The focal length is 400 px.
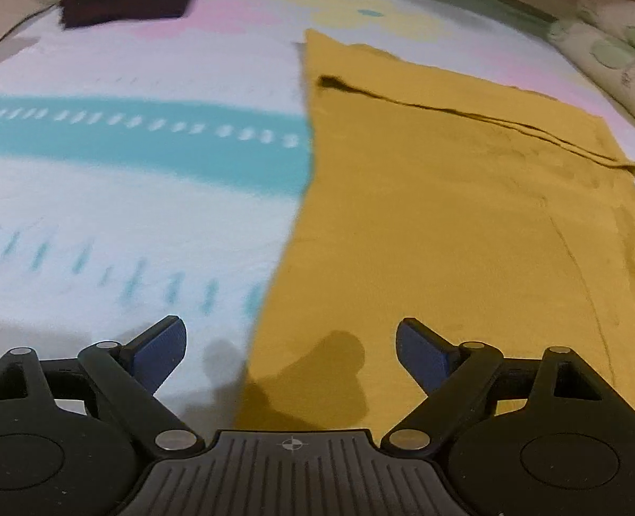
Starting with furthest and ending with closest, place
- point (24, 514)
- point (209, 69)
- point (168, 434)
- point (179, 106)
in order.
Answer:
1. point (209, 69)
2. point (179, 106)
3. point (168, 434)
4. point (24, 514)

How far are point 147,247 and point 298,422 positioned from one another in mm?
112

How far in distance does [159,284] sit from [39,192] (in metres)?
0.109

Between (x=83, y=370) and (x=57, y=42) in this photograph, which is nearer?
(x=83, y=370)

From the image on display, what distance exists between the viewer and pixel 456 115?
349 millimetres

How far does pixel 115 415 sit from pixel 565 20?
1.098m

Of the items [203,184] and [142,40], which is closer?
[203,184]

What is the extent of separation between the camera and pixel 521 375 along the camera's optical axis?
88 mm

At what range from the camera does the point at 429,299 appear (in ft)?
0.642

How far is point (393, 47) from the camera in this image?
1.512 ft

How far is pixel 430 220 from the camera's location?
236 millimetres

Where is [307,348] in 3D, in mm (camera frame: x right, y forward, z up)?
(-4, 167, -39)

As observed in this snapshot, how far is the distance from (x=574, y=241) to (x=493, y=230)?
0.080 meters

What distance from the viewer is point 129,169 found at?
0.721 ft

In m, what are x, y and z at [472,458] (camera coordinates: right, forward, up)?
(0.027, 0.057, -0.034)

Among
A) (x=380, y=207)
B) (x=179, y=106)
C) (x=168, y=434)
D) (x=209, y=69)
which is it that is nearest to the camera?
(x=168, y=434)

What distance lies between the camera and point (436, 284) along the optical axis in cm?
20.3

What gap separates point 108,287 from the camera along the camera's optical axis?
166 millimetres

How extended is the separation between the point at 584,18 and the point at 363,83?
0.785 meters

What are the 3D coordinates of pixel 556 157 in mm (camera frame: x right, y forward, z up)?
(244, 337, 97)

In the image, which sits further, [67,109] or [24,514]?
[67,109]

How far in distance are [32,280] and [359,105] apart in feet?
0.916

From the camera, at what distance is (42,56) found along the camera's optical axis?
319 mm
